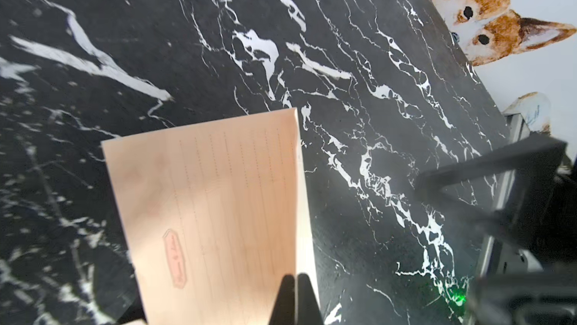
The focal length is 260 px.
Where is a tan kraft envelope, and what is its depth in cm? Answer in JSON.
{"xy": [210, 181], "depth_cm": 17.2}
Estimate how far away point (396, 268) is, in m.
0.247
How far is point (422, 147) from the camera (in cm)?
29.3
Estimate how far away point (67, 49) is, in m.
0.146
